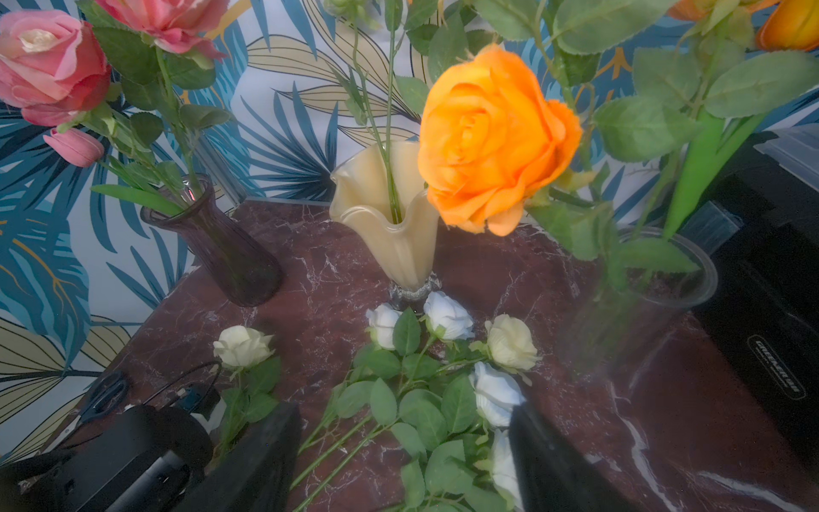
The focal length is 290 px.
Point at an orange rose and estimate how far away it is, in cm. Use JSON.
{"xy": [499, 137], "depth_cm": 10.5}
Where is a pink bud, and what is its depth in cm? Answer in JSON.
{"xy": [75, 144], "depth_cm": 33.4}
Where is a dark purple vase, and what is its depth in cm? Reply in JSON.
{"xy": [245, 271], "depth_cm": 49.4}
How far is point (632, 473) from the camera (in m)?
0.313
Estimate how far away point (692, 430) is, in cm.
32.6
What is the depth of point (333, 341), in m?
0.470
